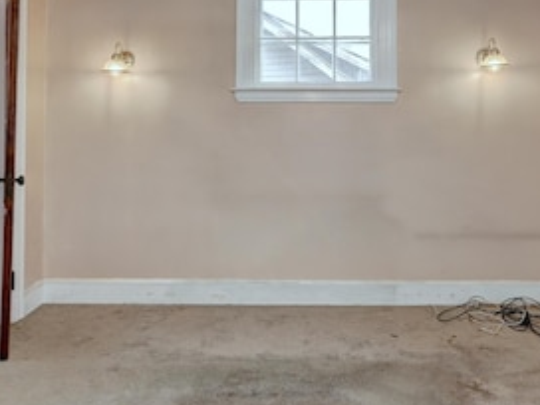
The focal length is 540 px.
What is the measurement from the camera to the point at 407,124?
149 inches

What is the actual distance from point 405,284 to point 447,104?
132cm

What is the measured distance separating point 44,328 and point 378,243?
2.25 meters

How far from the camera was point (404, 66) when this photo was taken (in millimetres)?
3737

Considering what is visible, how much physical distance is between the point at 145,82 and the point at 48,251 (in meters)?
1.41

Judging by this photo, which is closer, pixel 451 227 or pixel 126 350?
pixel 126 350

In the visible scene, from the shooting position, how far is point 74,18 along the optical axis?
3.88 metres

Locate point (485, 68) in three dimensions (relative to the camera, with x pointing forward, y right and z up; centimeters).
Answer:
(368, 153, 96)

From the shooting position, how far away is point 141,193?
4024 mm

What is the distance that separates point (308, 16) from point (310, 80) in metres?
0.46

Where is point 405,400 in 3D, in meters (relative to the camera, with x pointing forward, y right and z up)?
(2.63, 0.64, -0.89)

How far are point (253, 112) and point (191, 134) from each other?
1.55 feet

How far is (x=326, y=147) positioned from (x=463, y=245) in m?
1.19

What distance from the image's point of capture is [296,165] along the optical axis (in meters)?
3.91

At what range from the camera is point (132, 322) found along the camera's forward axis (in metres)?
3.71

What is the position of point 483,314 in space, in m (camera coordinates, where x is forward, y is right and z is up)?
(3.70, 1.44, -0.72)

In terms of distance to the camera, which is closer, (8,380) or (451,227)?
(8,380)

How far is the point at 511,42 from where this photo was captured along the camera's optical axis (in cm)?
365

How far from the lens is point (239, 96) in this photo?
386 centimetres

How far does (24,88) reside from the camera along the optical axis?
3.65 meters

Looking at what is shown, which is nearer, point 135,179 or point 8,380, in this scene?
point 8,380
